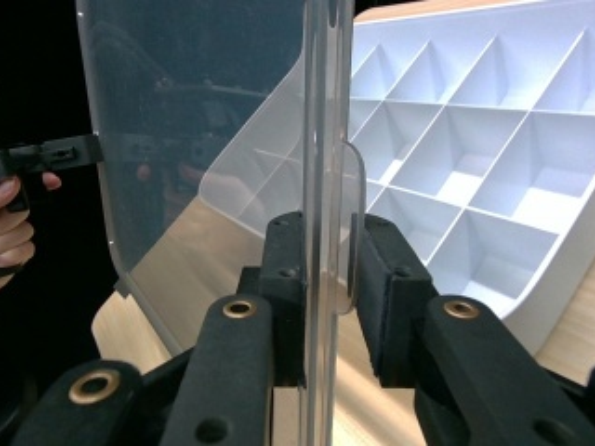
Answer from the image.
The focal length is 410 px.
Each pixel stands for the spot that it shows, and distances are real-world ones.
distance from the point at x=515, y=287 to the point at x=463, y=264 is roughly 3.3 cm
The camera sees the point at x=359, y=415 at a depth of 25.8 cm.
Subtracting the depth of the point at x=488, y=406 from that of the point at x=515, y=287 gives 19.9 cm.
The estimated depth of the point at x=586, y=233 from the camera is 20.1 cm.
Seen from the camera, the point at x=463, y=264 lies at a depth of 25.6 cm.
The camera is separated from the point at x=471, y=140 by 31.0 cm.
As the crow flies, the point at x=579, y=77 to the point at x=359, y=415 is 27.4 cm.
